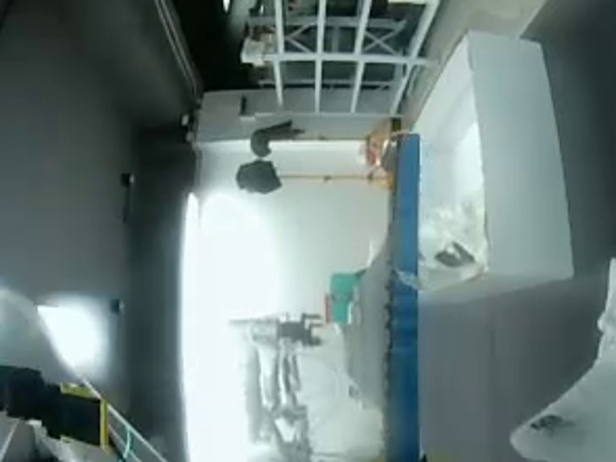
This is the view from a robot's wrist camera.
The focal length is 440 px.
| depth of the point at (320, 182) | 5.2 m. |
| measured depth of the point at (266, 322) | 1.8 m. |
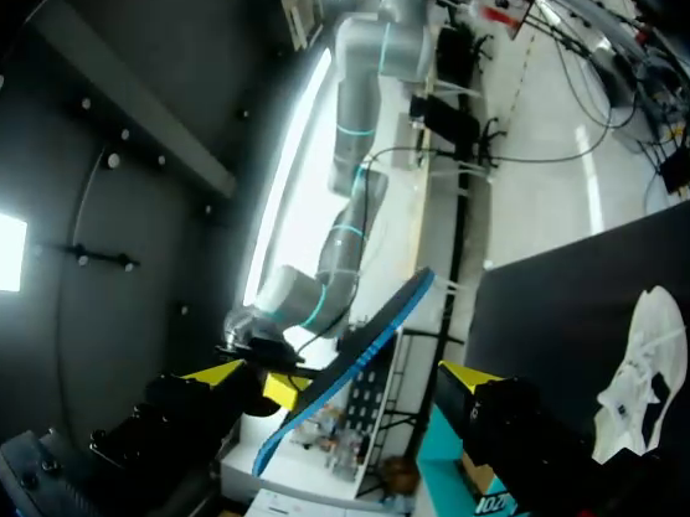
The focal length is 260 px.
| depth of the point at (248, 151) | 3.2 m. |
| measured depth of the point at (284, 479) | 2.4 m. |
